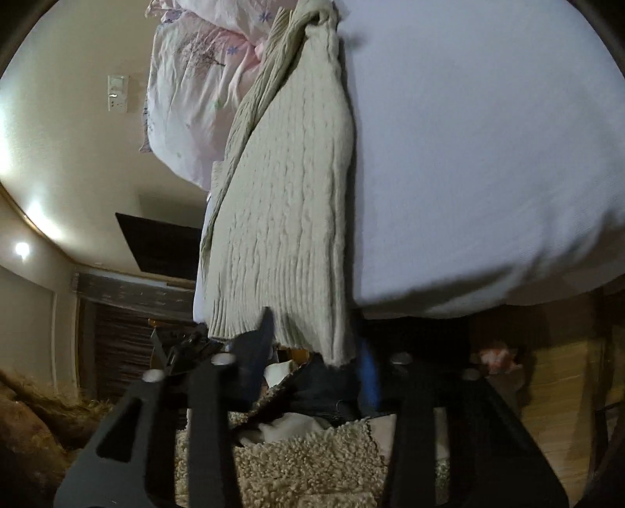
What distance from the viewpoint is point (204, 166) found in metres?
0.570

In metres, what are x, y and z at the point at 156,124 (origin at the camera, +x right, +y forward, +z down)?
(-0.439, 0.467, -0.379)

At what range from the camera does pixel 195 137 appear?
0.501 metres

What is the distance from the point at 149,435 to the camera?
0.043 metres

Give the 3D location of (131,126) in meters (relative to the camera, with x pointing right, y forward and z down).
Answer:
(-0.708, 0.595, -0.516)

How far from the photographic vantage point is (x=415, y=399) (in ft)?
0.199

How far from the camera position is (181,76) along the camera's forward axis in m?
0.377

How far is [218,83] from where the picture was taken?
413 millimetres

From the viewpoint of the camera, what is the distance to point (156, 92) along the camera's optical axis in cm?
39.0

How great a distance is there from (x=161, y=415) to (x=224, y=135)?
1.983 feet

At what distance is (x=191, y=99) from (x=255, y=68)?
18.5cm

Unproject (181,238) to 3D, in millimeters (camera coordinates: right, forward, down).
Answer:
(-691, 1077, -121)

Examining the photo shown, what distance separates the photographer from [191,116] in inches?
17.97

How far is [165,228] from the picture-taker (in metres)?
0.991
